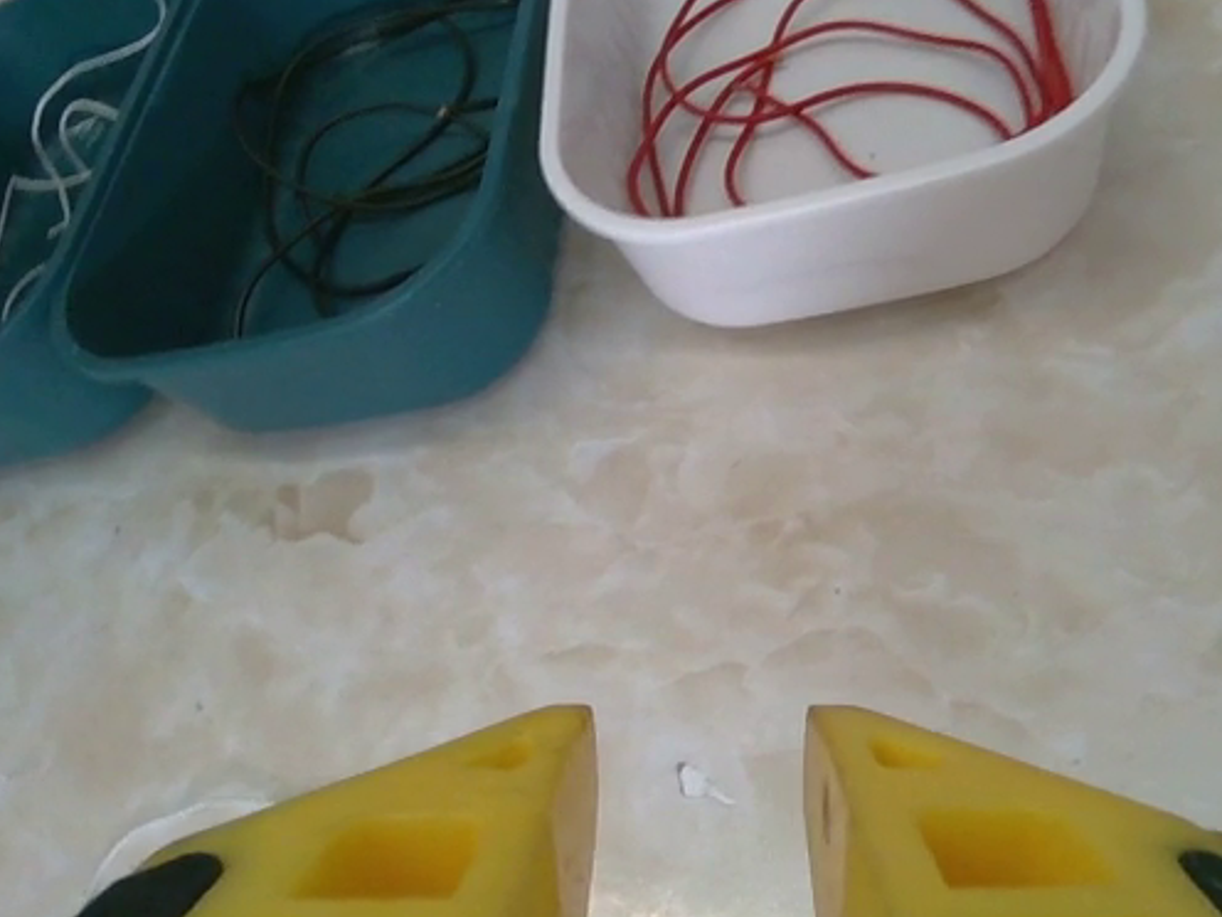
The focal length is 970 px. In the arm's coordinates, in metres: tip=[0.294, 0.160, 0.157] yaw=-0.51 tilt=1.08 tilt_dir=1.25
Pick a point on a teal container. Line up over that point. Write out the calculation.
Teal container: at (1, 400)
Where the gripper would land: (916, 912)
Error right in the picture ≈ -0.276 m
Error up in the picture ≈ 0.156 m
Picture right, in the arm's axes = (cos(yaw), sin(yaw)) = (cos(-0.51), sin(-0.51)) = (0.873, -0.488)
Picture up, in the arm's axes = (-sin(yaw), cos(yaw)) = (0.488, 0.873)
Move = error right × picture right + error up × picture up = -0.276 × (0.873, -0.488) + 0.156 × (0.488, 0.873) = (-0.165, 0.271) m
Goal = tip + move = (0.294, 0.160) + (-0.165, 0.271) = (0.129, 0.431) m
Length of the move = √((-0.165)² + 0.271²) = 0.317 m
Lined up before the move (within 0.02 m)? 0.317 ≥ 0.02, so no
